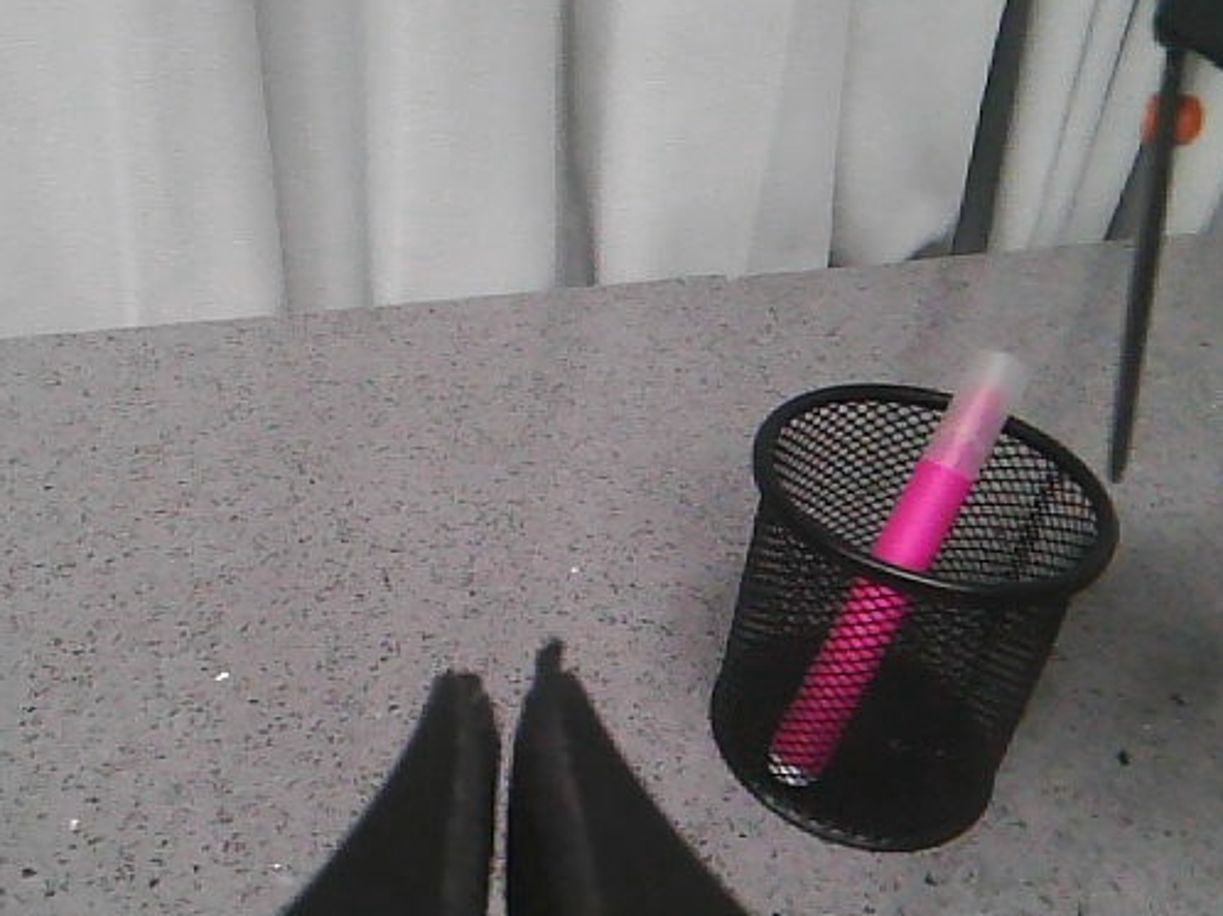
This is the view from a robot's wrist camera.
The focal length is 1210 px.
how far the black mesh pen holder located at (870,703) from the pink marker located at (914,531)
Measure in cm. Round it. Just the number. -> 5
